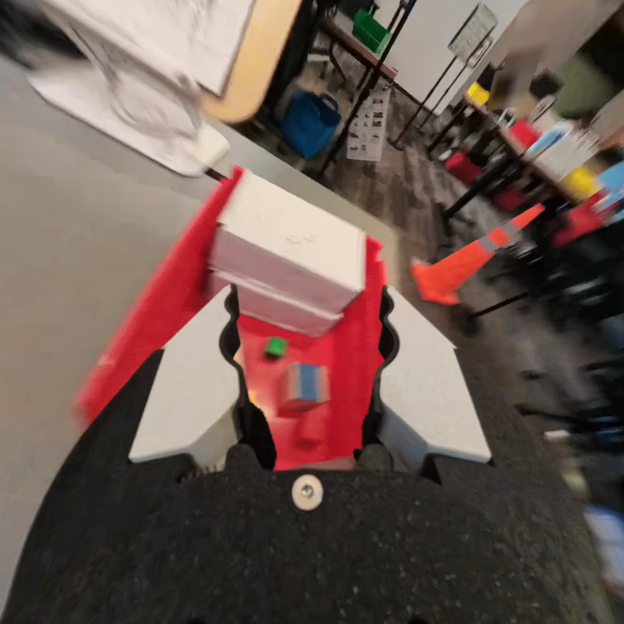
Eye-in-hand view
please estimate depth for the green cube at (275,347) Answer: 11.7 in
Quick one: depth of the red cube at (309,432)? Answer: 10.1 in
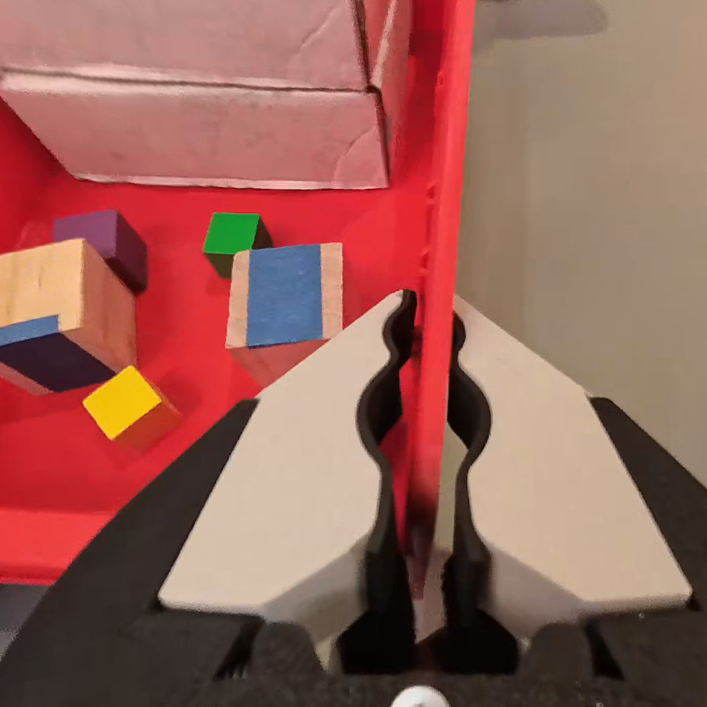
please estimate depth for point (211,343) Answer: 9.0 in
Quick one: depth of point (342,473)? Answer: 3.2 in
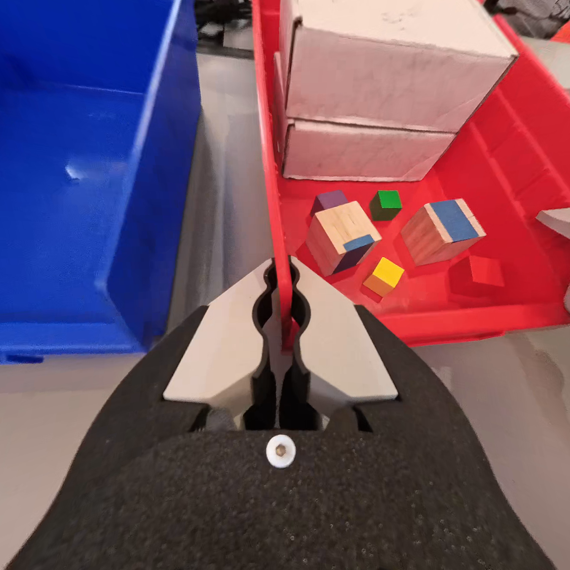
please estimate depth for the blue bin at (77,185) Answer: 8.2 in
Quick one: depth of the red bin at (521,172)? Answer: 7.4 in
